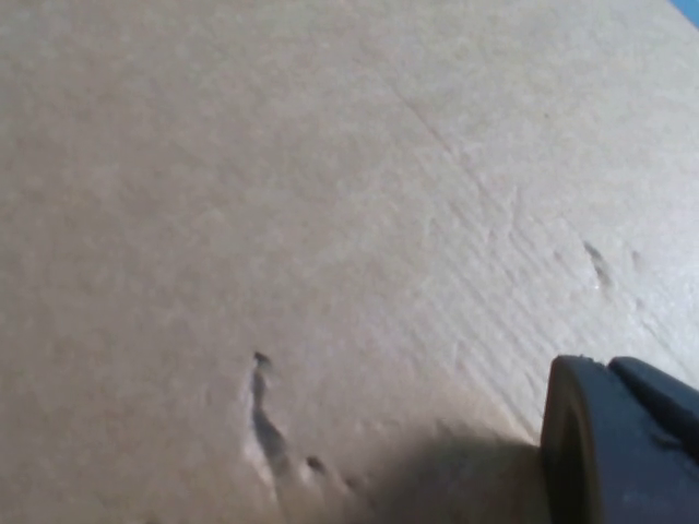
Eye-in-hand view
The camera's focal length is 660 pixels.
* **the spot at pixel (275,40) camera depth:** 0.126 m.
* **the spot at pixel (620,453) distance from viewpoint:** 0.075 m.
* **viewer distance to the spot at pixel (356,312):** 0.101 m.
